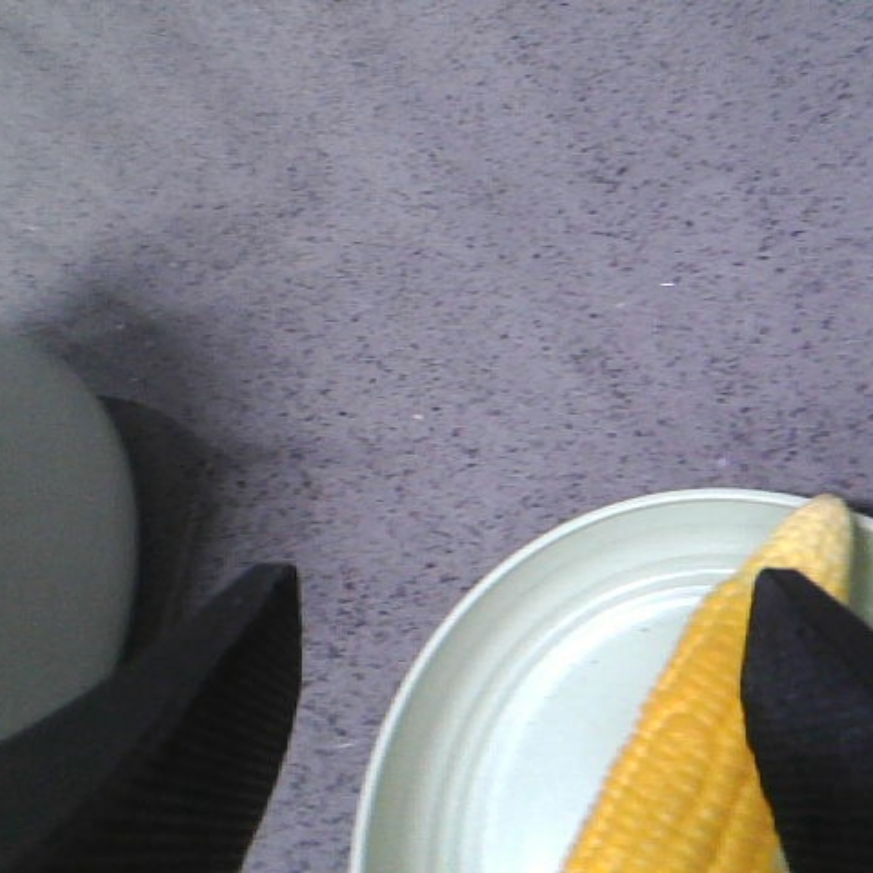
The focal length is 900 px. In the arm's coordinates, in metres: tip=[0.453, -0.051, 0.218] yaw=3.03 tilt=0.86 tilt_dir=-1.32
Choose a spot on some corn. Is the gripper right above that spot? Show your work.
Corn: pixel (681, 808)
Spot straight below the gripper: (692, 713)
Gap right in the picture ≈ -0.003 m
Gap up in the picture ≈ -0.019 m
Picture right, in the arm's axes = (cos(yaw), sin(yaw)) = (cos(3.03), sin(3.03)) = (-0.994, 0.111)
Picture up, in the arm's axes = (-sin(yaw), cos(yaw)) = (-0.111, -0.994)
Move = gap right * picture right + gap up * picture up = -0.003 * (-0.994, 0.111) + (-0.019) * (-0.111, -0.994) = (0.005, 0.019) m
New position = tip + move = (0.453, -0.051) + (0.005, 0.019) = (0.458, -0.032) m
Length of the move = sqrt(0.005^2 + 0.019^2) = 0.01965 m
Lined up (within 0.02 m)? 0.01965 < 0.02, so yes
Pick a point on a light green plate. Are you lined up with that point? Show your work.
Light green plate: pixel (515, 708)
Spot straight below the gripper: (692, 713)
Gap right in the picture ≈ -0.060 m
Gap up in the picture ≈ 0.006 m
Picture right, in the arm's axes = (cos(yaw), sin(yaw)) = (cos(3.03), sin(3.03)) = (-0.994, 0.111)
Picture up, in the arm's axes = (-sin(yaw), cos(yaw)) = (-0.111, -0.994)
Move = gap right * picture right + gap up * picture up = -0.060 * (-0.994, 0.111) + 0.006 * (-0.111, -0.994) = (0.059, -0.013) m
New position = tip + move = (0.453, -0.051) + (0.059, -0.013) = (0.512, -0.064) m
Length of the move = sqrt(0.059^2 + (-0.013)^2) = 0.060 m
Lined up (within 0.02 m)? 0.060 >= 0.02, so no
